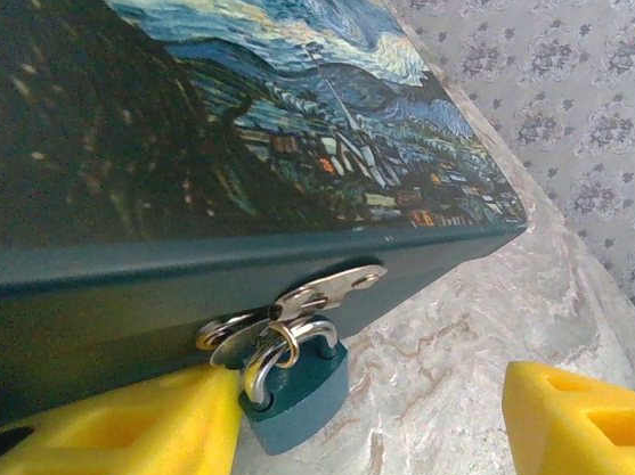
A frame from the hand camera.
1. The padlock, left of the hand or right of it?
From the hand's current position, the padlock is to the left.
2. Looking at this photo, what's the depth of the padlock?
The distance from the camera to the padlock is 8.7 cm.
